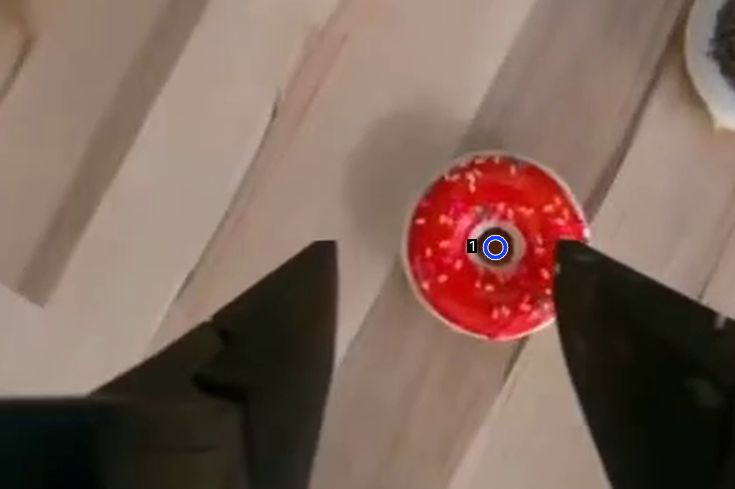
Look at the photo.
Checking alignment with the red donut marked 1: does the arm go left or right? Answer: Right
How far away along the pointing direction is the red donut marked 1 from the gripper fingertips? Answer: 2.4 inches
